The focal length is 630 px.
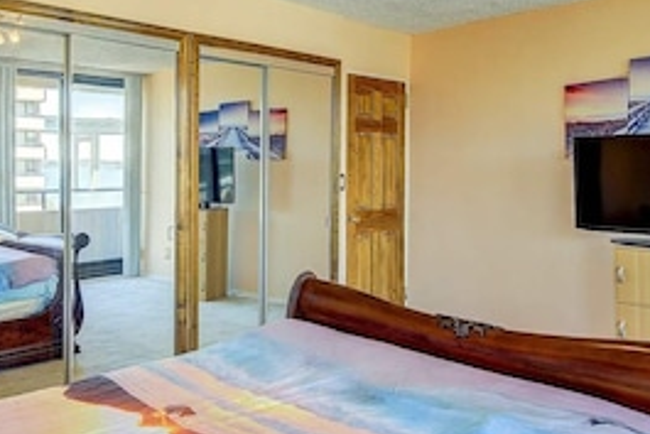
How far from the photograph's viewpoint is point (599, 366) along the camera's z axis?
1.95 m

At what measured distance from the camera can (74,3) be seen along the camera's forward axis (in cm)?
308

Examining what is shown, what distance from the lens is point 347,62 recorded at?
4.62 m

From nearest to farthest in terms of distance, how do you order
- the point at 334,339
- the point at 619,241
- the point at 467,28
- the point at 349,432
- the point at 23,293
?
the point at 349,432, the point at 334,339, the point at 23,293, the point at 619,241, the point at 467,28

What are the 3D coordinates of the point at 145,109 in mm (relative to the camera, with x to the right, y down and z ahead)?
(-1041, -632, 3555)

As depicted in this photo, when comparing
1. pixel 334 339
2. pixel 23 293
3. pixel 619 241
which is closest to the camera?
pixel 334 339

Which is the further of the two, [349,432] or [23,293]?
[23,293]

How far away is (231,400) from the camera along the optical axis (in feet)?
6.24

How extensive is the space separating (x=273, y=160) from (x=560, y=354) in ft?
9.15

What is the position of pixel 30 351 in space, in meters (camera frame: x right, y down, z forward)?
(-1.49, 0.67, 3.18)

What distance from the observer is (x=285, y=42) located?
418cm

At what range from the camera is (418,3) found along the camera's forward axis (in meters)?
4.16

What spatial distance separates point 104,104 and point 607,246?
3.18 m

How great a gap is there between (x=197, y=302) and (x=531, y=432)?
248 centimetres

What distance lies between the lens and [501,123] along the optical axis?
15.0 feet

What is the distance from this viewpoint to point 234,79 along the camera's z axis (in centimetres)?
403

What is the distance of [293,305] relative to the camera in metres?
2.78

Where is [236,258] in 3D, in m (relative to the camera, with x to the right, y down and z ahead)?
(-0.63, 0.27, 4.42)

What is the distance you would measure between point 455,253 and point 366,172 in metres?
0.93

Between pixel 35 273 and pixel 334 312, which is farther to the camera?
pixel 35 273

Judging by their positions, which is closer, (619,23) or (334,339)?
(334,339)

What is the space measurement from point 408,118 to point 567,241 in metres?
1.61

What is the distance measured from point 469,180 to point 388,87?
0.96 meters
